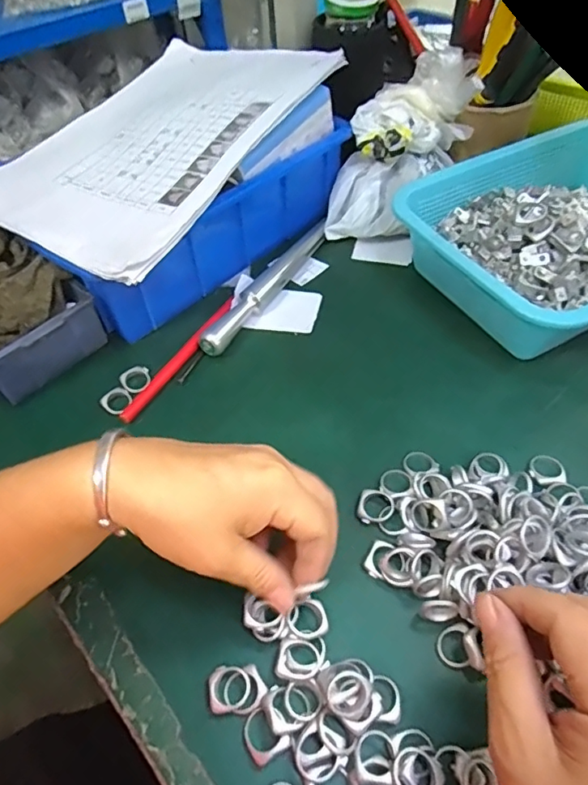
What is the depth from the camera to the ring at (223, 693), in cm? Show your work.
Opposite edges: (229, 666), (229, 713)
Physical size across the line of sight ≈ 2.4 cm
Size in the image = 713 - 666 = 47 px
Focal length ≈ 520 px
Depth = focal length * physical size / size in the image = 520 * 2.4 / 47 = 26.6 cm
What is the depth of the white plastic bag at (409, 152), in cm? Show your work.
Opposite edges: (459, 49), (330, 240)
Physical size across the line of sight ≈ 21.7 cm
Size in the image = sqrt((459 - 330)^2 + (240 - 49)^2) = 230 px
Depth = focal length * physical size / size in the image = 520 * 21.7 / 230 = 49.1 cm
